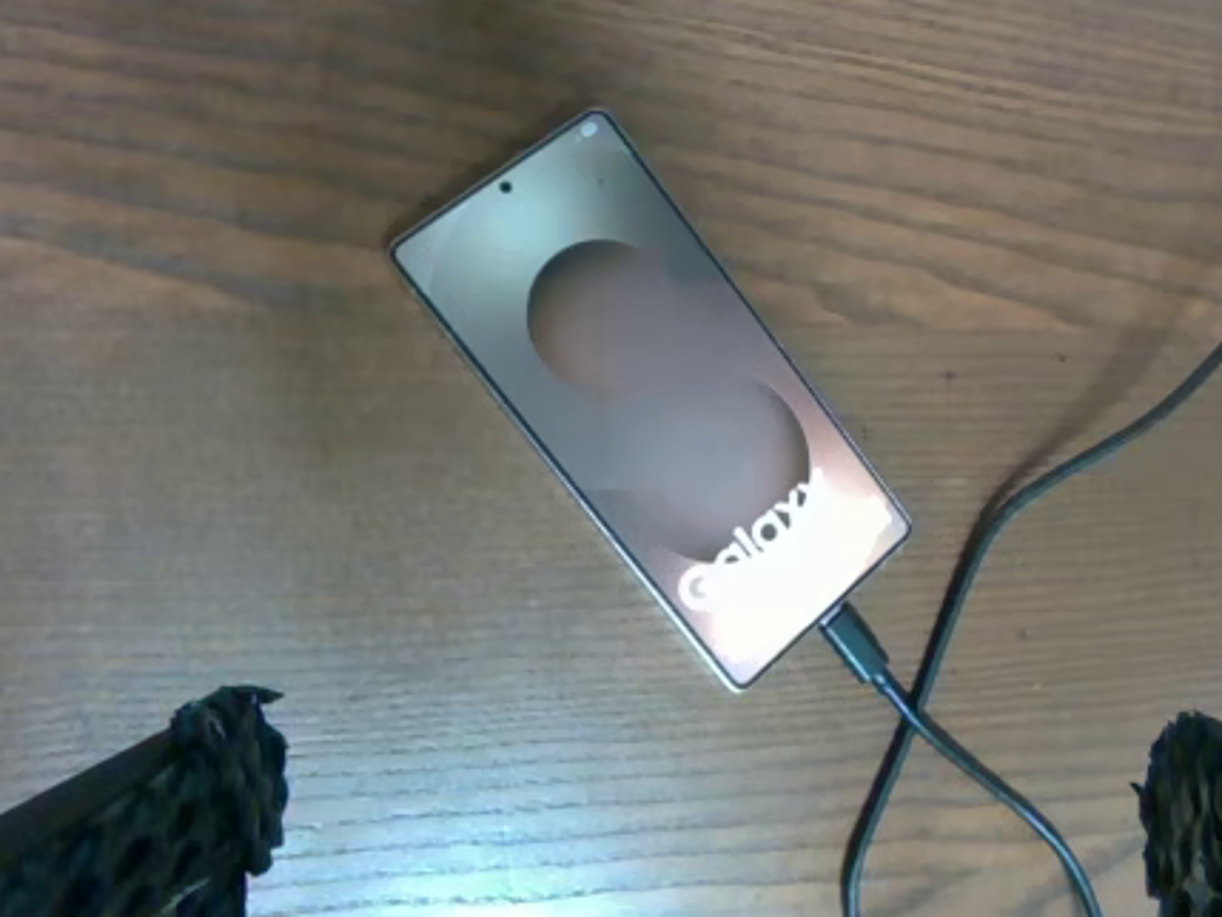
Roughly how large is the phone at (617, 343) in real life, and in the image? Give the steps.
Physical size: about 16.2 cm
Endpoints: (491, 173), (820, 617)
Apparent size = sqrt((820 - 491)^2 + (617 - 173)^2) = 553 px
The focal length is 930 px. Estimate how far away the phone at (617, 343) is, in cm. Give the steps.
Depth = focal length * physical size / apparent size = 930 * 16.2 / 553 = 27.2 cm
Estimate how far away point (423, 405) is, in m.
0.257
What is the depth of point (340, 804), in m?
0.242
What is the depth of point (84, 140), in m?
0.235
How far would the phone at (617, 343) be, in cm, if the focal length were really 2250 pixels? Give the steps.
Depth = focal length * physical size / apparent size = 2250 * 16.2 / 553 = 65.9 cm
